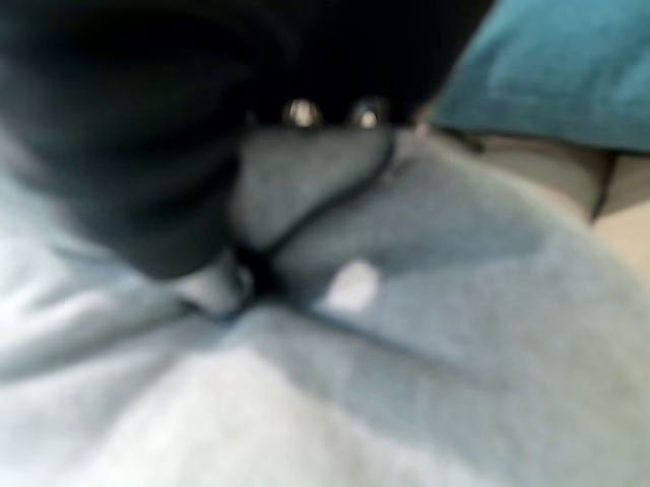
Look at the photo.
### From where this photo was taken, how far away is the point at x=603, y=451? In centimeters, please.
about 8.3 cm

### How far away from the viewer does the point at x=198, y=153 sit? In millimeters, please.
about 65 mm

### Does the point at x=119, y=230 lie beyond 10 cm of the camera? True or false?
false

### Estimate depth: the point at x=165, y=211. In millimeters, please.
about 71 mm

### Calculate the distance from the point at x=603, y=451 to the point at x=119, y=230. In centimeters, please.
about 13.3 cm

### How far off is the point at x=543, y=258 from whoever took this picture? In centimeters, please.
about 9.0 cm

